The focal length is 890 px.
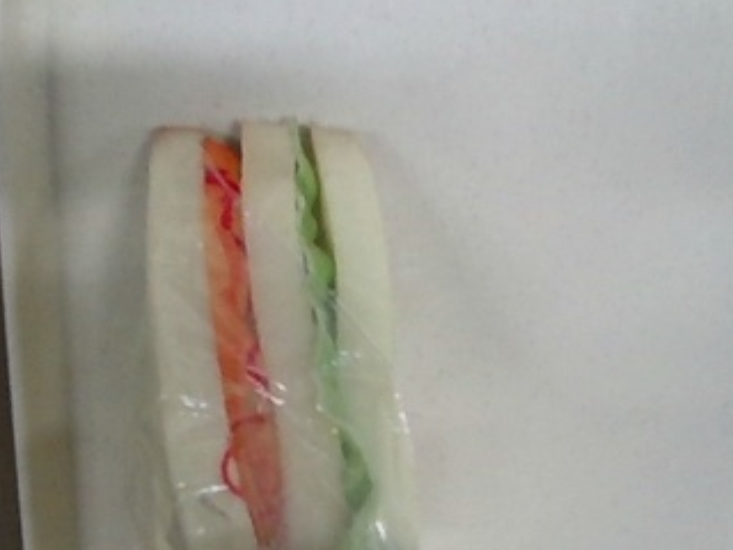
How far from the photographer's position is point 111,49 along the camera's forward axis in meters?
0.21

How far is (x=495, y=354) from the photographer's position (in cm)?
23.7

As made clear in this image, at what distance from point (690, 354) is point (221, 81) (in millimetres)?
145

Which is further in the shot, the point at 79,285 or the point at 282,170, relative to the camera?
the point at 79,285

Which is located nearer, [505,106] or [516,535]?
[505,106]

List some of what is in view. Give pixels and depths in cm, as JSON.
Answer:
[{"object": "sandwich", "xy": [282, 500], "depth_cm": 14.3}]

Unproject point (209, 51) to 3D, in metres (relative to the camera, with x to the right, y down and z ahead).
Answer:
(-0.037, -0.052, 0.210)

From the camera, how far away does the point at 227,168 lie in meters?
0.17

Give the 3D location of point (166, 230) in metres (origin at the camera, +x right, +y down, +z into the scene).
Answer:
(-0.036, -0.008, 0.161)

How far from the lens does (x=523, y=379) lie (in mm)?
240

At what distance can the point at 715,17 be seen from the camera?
0.22 m

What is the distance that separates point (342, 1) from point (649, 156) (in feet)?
0.29

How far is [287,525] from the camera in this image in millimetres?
142

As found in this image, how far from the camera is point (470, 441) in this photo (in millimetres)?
243

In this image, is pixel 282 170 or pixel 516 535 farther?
pixel 516 535

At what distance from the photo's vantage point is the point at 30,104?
0.21 meters

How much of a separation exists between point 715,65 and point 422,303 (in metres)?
0.10
